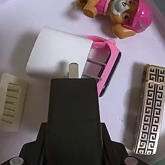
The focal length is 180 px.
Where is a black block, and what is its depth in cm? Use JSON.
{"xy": [73, 123], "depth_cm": 9.0}
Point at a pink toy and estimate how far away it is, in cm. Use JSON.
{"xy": [104, 65], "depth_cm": 14.8}
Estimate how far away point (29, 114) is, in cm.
16.9
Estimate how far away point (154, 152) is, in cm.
13.6
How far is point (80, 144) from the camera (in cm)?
8.5
